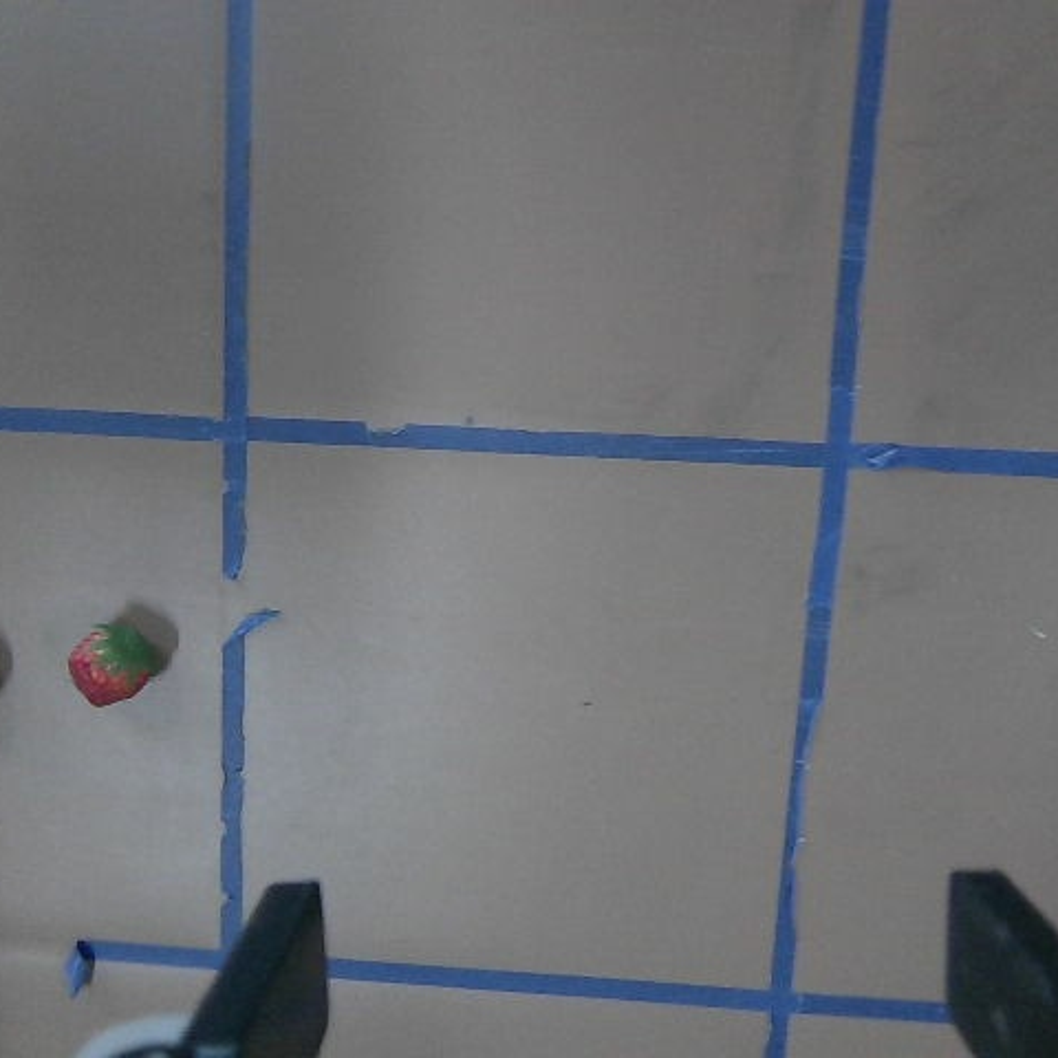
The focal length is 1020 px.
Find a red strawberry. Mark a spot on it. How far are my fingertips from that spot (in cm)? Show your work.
Where the fingertips would meet: at (629, 900), depth ≈ 16.0 cm
Red strawberry: at (115, 662), depth ≈ 41.2 cm
Ahead = object depth - fingertip depth = 41.2 - 16.0 = 25.2 cm
Right of the fingertips ≈ -18.8 cm
Down from the fingertips ≈ -0.5 cm
Distance = √(ahead² + right² + down²) = √(25.2² + (-18.8)² + (-0.5)²) = 31.4 cm
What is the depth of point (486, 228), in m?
0.400
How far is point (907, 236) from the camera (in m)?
0.392
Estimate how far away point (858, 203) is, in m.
0.391
